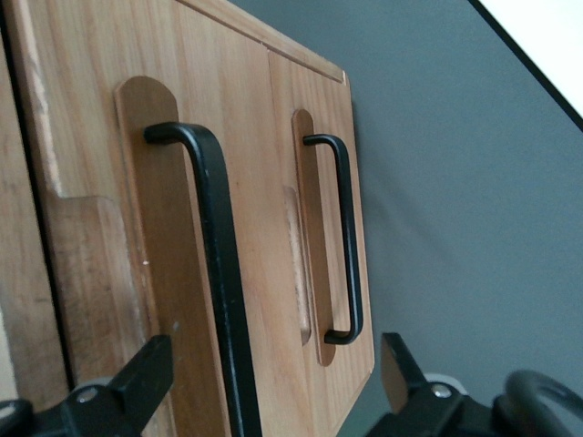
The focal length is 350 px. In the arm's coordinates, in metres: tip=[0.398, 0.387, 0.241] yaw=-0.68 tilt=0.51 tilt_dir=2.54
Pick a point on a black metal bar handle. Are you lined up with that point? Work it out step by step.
Black metal bar handle: pixel (334, 337)
Where the gripper would land: (273, 339)
Error right in the picture ≈ -0.025 m (as if seen from straight overhead; perspective puts the point's pixel right of the landing spot)
Error up in the picture ≈ -0.065 m
Picture right, in the arm's axes = (cos(yaw), sin(yaw)) = (cos(-0.68), sin(-0.68)) = (0.778, -0.629)
Picture up, in the arm's axes = (-sin(yaw), cos(yaw)) = (0.629, 0.778)
Move = error right × picture right + error up × picture up = -0.025 × (0.778, -0.629) + (-0.065) × (0.629, 0.778) = (-0.060, -0.035) m
Target = tip + move = (0.398, 0.387) + (-0.060, -0.035) = (0.338, 0.352) m
Length of the move = √((-0.060)² + (-0.035)²) = 0.069 m
Lined up (within 0.02 m)? 0.069 ≥ 0.02, so no
